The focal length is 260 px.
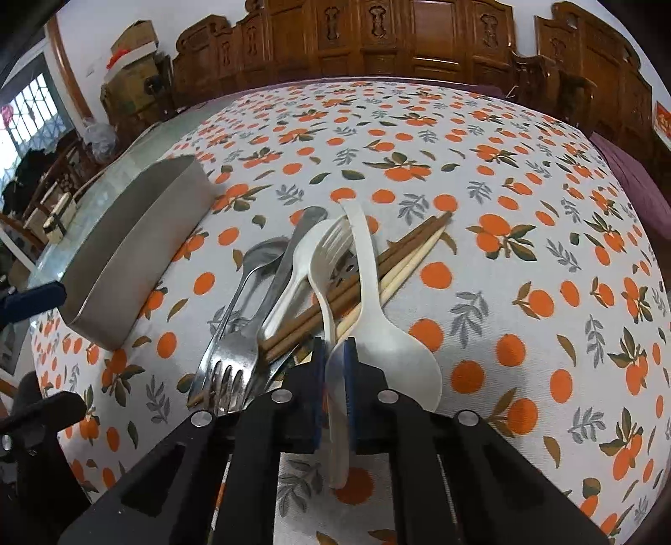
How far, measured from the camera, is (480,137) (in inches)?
9.91

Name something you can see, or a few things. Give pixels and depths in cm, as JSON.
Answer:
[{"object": "tray", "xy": [139, 234], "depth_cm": 16.8}, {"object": "desk", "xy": [524, 176], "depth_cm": 20.1}, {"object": "white fork", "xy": [320, 267], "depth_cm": 15.8}]

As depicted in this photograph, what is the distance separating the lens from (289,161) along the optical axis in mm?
264

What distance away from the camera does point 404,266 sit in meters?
0.161

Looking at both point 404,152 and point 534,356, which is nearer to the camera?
point 534,356

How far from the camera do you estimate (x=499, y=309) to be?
13.6 cm

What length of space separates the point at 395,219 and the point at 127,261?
220mm

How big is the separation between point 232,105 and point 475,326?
2.326 feet

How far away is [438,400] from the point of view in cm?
11.6

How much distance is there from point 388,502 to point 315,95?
0.584 metres

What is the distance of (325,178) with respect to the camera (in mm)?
233

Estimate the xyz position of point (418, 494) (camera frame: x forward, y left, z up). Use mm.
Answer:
(41, -19, -47)

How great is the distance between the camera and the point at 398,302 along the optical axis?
5.97 inches

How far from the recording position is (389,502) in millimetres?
91

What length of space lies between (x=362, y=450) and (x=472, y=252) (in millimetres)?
149

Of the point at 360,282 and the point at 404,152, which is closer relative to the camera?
the point at 360,282

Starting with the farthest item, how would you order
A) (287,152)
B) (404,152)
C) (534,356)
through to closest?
1. (287,152)
2. (404,152)
3. (534,356)

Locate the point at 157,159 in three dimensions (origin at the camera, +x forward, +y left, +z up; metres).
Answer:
(0.418, 0.386, 0.269)
